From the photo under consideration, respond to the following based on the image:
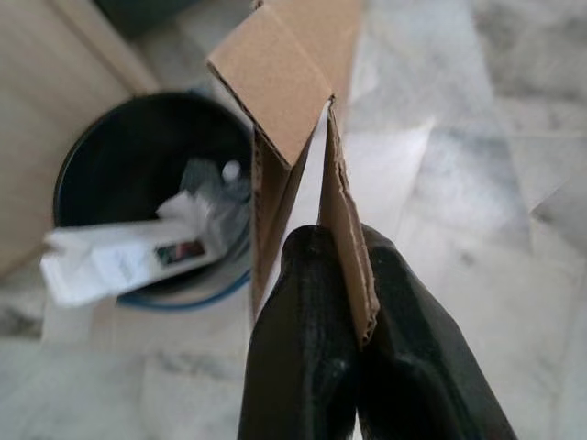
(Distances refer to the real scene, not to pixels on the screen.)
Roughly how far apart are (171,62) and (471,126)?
66.0 cm

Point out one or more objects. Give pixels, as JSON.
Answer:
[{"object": "cardboard", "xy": [289, 79]}]

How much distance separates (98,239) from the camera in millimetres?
476

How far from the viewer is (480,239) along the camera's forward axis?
2.131 feet

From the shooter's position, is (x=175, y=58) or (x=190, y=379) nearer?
(x=190, y=379)

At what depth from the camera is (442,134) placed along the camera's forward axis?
699 millimetres

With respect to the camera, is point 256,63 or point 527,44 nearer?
point 256,63

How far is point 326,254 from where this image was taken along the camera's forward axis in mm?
68

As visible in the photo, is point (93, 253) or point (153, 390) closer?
point (93, 253)

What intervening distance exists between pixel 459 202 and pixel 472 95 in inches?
8.58

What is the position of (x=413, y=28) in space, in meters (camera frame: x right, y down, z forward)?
(0.245, -0.391, 0.760)

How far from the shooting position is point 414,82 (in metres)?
0.73

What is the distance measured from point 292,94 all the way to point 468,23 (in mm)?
855

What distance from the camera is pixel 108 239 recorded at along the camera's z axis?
0.49 m

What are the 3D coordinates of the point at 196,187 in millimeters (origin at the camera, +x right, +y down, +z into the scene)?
(-167, -51, 629)

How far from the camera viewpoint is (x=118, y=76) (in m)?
0.49

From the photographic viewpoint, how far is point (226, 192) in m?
0.60

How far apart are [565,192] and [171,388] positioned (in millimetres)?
793
